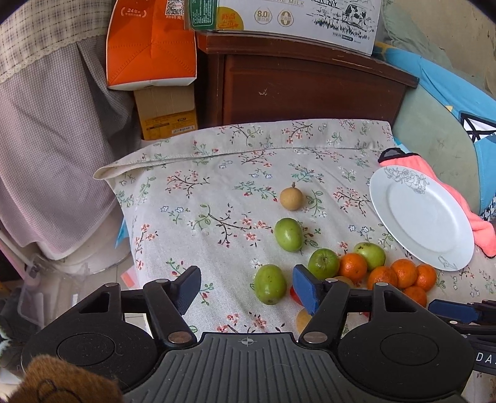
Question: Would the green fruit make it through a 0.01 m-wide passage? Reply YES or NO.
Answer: NO

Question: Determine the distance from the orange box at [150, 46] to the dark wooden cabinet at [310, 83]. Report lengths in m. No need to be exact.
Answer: My estimate is 0.29 m.

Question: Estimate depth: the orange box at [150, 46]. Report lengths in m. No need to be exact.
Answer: About 0.30 m from the camera.

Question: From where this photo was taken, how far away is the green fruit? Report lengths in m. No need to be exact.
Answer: Maybe 0.18 m.

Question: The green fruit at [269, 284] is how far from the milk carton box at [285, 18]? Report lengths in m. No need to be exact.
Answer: About 0.40 m, straight-line.

